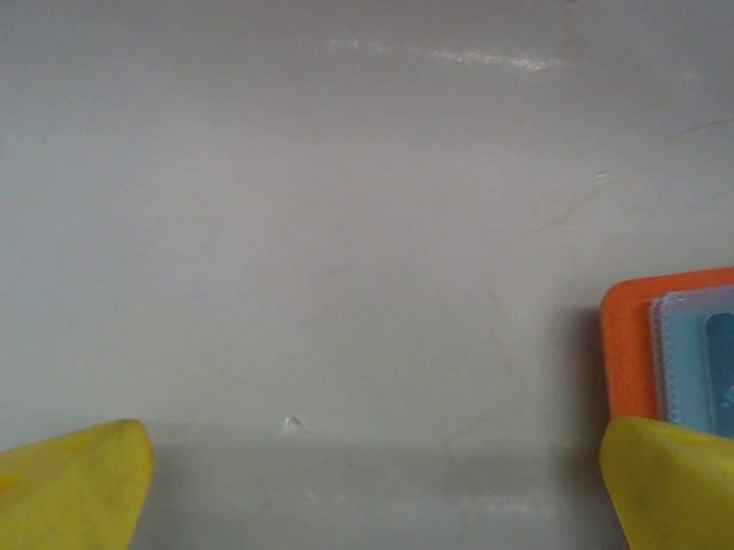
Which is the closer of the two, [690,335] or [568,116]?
[690,335]

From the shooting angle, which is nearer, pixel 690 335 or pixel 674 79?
pixel 690 335

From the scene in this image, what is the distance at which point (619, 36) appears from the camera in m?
0.115

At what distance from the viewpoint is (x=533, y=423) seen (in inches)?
4.54

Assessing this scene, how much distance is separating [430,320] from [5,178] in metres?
0.114

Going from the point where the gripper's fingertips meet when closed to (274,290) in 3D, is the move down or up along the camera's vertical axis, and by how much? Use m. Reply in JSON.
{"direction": "up", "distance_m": 0.031}

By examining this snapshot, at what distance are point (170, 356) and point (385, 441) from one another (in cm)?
5.9

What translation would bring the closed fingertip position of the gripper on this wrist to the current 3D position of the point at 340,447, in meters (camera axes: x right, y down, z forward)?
(-0.009, 0.009, 0.021)

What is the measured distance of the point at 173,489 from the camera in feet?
0.375

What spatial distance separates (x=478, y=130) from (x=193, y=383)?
9.7cm

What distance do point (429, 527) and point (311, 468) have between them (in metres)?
0.034

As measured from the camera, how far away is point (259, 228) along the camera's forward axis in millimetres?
114

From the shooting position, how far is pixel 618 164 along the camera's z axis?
4.54 inches

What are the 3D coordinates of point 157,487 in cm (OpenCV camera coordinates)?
(-5.4, 5.4, 11.4)

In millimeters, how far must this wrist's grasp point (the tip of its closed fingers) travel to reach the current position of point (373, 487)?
29

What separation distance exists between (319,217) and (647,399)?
0.285 ft

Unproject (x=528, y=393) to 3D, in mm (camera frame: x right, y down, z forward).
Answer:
(41, 31, 115)

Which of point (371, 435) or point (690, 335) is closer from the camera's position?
point (690, 335)

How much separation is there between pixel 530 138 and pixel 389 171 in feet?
0.122

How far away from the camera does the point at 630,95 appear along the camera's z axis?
11.5 centimetres

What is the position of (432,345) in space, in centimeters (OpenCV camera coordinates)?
(1.7, 1.8, 11.5)

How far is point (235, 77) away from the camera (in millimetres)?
114

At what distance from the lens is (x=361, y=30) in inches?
4.50

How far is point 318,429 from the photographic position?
4.51 inches

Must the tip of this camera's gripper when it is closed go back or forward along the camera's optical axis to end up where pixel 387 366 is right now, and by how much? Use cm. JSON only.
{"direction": "forward", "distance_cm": 2.1}
